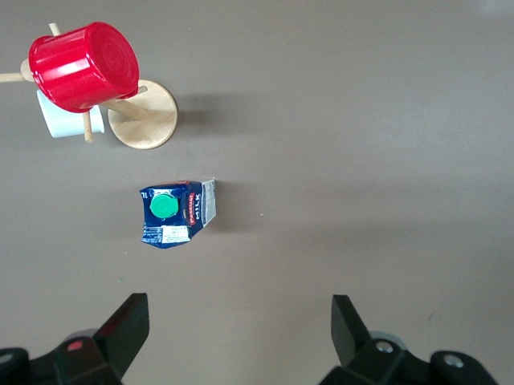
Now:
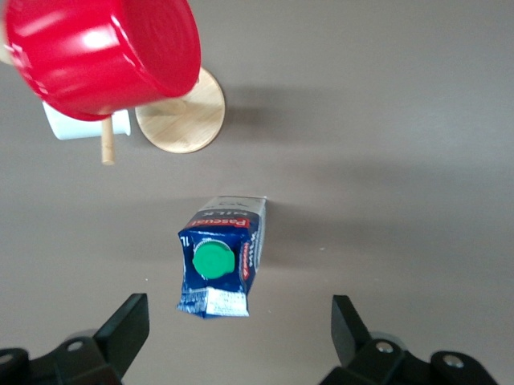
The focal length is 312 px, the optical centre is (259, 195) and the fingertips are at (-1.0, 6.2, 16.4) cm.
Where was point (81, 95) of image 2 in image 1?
[70, 96]
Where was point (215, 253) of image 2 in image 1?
[164, 200]
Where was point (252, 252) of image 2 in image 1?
[198, 209]
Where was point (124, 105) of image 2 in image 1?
[96, 102]
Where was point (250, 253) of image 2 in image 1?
[196, 210]
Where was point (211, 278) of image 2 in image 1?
[163, 217]
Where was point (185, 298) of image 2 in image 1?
[146, 233]
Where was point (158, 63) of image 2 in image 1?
[113, 76]
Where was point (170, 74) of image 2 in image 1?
[121, 81]
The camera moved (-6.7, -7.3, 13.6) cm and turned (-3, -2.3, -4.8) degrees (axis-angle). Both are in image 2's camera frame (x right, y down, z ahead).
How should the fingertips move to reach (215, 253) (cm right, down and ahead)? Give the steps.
In image 1: (164, 200)
Lens distortion: small
Corrected for the turn = (164, 200) rotated by (3, 2.3, 4.8) degrees = (178, 176)
Parallax in y = 176 - 253 = -77 px
Pixels from centre = 176 - 195 = -19 px
Depth = (focal length * move down - pixels from centre * move ahead) / parallax = (312 * (-7.3) - (-19) * 13.6) / (-77) = (-2277.6 - (-258.4)) / (-77) = -2019.2 / (-77) = 26.2 cm
Right of the camera = (x - centre x) * depth / focal length = (215 - 259) * 26.2 / 312 = -3.7 cm
Down from the camera = (y - centre y) * depth / focal length = (253 - 195) * 26.2 / 312 = 4.9 cm
Offset = (right, down, depth) - fingertips = (-3.7, 4.9, 26.2) - (-1.0, 6.2, 16.4) = (-2.7, -1.3, 9.8) cm
Would closing now pinch that exact spot? no
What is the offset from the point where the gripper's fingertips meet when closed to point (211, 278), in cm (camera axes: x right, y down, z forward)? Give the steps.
In image 1: (163, 217)
Lens distortion: small
Corrected for the turn = (163, 217) rotated by (3, 2.3, 4.8) degrees = (176, 193)
Parallax in y = 193 - 278 = -85 px
Pixels from centre = 193 - 195 = -2 px
Depth = (focal length * move down - pixels from centre * move ahead) / parallax = (312 * (-7.3) - (-2) * 13.6) / (-85) = (-2277.6 - (-27.2)) / (-85) = -2250.4 / (-85) = 26.5 cm
Right of the camera = (x - centre x) * depth / focal length = (211 - 259) * 26.5 / 312 = -4.1 cm
Down from the camera = (y - centre y) * depth / focal length = (278 - 195) * 26.5 / 312 = 7.0 cm
Offset = (right, down, depth) - fingertips = (-4.1, 7.0, 26.5) - (-1.0, 6.2, 16.4) = (-3.1, 0.8, 10.1) cm
Would closing now pinch that exact spot? no
